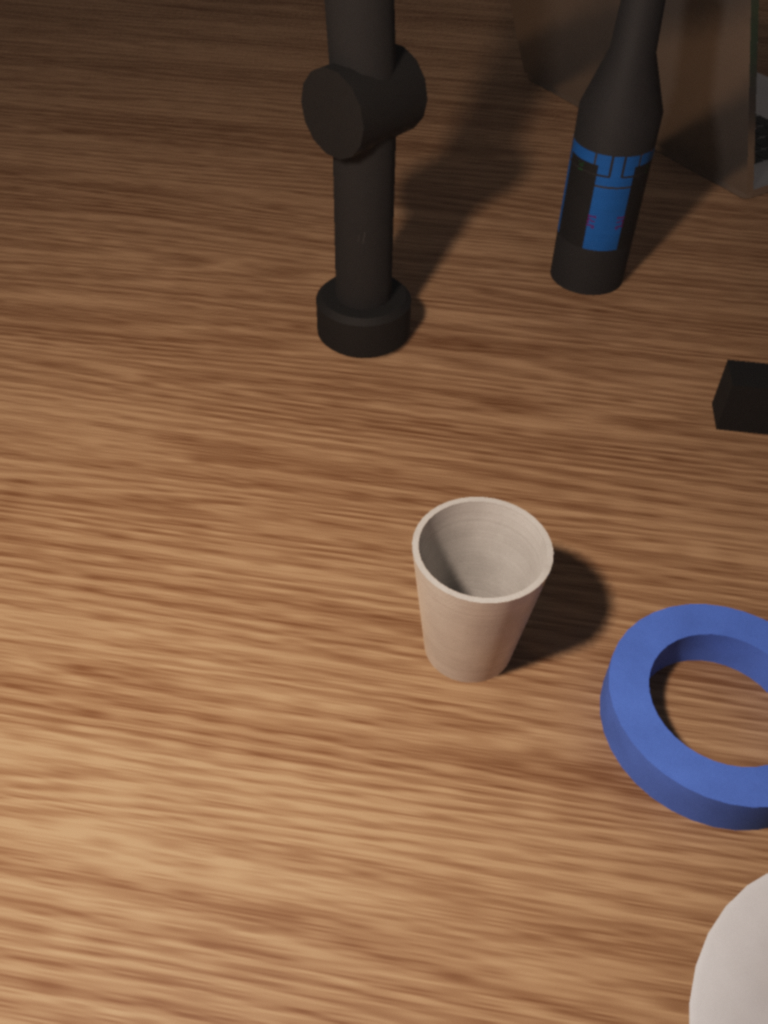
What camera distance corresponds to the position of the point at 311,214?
2.685 ft

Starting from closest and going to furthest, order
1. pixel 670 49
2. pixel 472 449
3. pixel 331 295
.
pixel 472 449
pixel 331 295
pixel 670 49

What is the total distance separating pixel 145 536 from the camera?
550mm

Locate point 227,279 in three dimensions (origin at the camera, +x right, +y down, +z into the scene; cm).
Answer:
(-12.7, -18.9, 74.3)

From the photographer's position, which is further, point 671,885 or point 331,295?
point 331,295

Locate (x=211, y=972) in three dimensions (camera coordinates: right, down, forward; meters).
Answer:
(-0.072, 0.193, 0.383)

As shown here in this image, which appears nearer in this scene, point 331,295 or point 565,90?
point 331,295

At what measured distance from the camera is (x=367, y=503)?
1.879 ft

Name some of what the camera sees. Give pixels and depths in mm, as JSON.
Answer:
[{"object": "cup", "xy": [477, 566], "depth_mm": 490}]

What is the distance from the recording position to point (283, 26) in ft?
3.725

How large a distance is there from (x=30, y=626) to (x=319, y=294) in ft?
1.036

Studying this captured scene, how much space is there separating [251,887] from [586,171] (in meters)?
0.536

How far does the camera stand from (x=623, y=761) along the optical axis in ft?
1.470

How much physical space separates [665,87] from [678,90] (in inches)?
0.68

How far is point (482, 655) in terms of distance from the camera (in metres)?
0.459

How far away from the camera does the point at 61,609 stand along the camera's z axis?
51.1 cm

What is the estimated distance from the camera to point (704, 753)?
1.502 ft

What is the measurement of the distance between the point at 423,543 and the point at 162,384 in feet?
0.931
